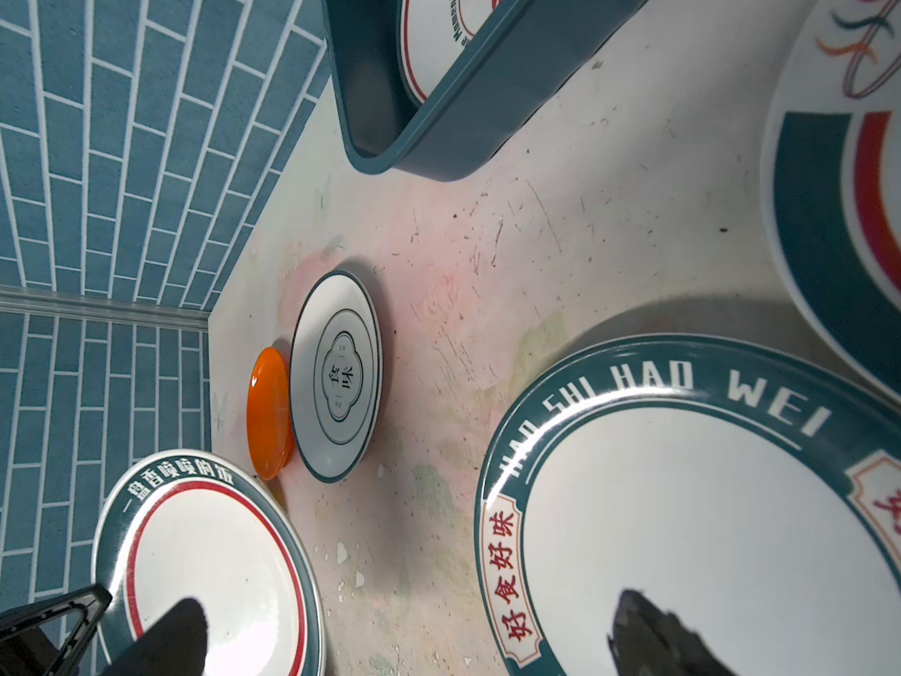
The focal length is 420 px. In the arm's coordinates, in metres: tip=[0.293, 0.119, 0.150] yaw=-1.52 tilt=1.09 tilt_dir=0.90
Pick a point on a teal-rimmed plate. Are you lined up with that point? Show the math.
Teal-rimmed plate: pixel (693, 471)
Where the gripper would land if lowered vertically: (674, 537)
Error right in the picture ≈ 0.009 m
Error up in the picture ≈ 0.026 m
Picture right, in the arm's axes = (cos(yaw), sin(yaw)) = (cos(-1.52), sin(-1.52)) = (0.051, -0.999)
Picture up, in the arm's axes = (-sin(yaw), cos(yaw)) = (0.999, 0.051)
Move = error right × picture right + error up × picture up = 0.009 × (0.051, -0.999) + 0.026 × (0.999, 0.051) = (0.026, -0.008) m
New position = tip + move = (0.293, 0.119) + (0.026, -0.008) = (0.319, 0.111) m
Length of the move = √(0.026² + (-0.008)²) = 0.027 m
Lined up (within 0.02 m)? 0.027 ≥ 0.02, so no
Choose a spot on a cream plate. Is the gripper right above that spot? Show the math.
Cream plate: pixel (194, 533)
Where the gripper would land if lowered vertically: (674, 537)
Error right in the picture ≈ -0.219 m
Error up in the picture ≈ -0.015 m
Picture right, in the arm's axes = (cos(yaw), sin(yaw)) = (cos(-1.52), sin(-1.52)) = (0.051, -0.999)
Picture up, in the arm's axes = (-sin(yaw), cos(yaw)) = (0.999, 0.051)
Move = error right × picture right + error up × picture up = -0.219 × (0.051, -0.999) + (-0.015) × (0.999, 0.051) = (-0.026, 0.218) m
New position = tip + move = (0.293, 0.119) + (-0.026, 0.218) = (0.267, 0.337) m
Length of the move = √((-0.026)² + 0.218²) = 0.220 m
Lined up (within 0.02 m)? 0.220 ≥ 0.02, so no
